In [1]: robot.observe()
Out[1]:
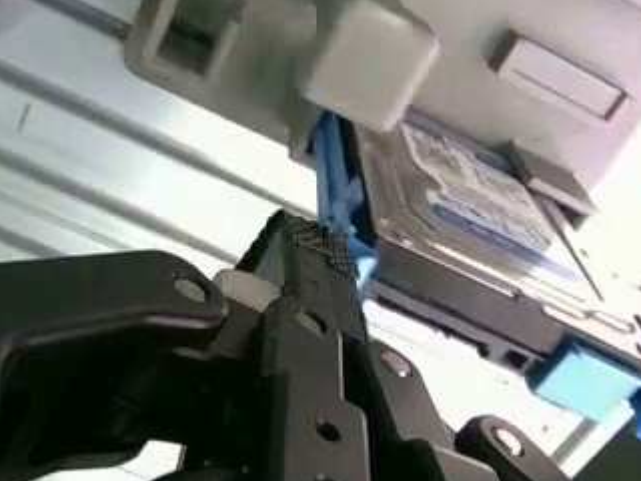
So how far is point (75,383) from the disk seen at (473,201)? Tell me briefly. Estimated: 209 millimeters.
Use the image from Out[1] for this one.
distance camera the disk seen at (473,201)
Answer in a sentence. The depth is 285 millimeters.
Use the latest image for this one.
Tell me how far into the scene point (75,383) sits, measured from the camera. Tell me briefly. 97 millimeters.
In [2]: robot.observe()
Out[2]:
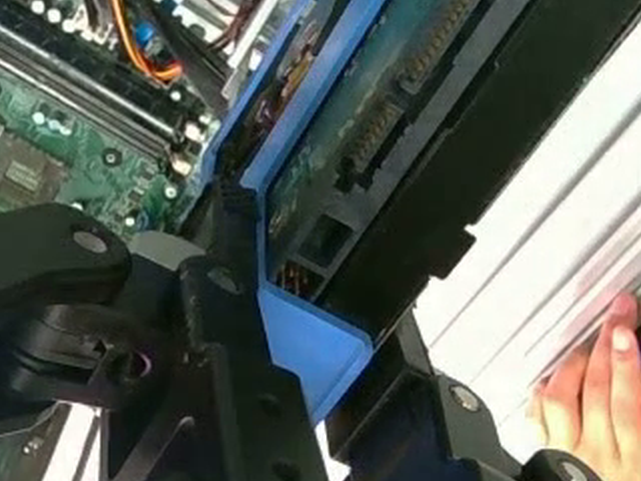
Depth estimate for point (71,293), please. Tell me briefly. Somewhere near 100 millimeters.
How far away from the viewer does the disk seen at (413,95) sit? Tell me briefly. Close to 117 millimeters.
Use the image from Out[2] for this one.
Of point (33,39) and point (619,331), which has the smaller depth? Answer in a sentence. Point (33,39) is nearer.
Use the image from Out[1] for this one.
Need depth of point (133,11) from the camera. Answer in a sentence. The camera is 342 millimeters from point (133,11).
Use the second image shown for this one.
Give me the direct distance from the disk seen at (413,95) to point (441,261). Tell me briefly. Roughly 25 millimeters in a straight line.
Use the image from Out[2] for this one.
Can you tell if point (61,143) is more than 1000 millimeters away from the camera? Nope
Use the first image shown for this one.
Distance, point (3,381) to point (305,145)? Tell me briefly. roughly 252 millimeters
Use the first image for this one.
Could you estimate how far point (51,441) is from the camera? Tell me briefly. Depth: 98 millimeters.
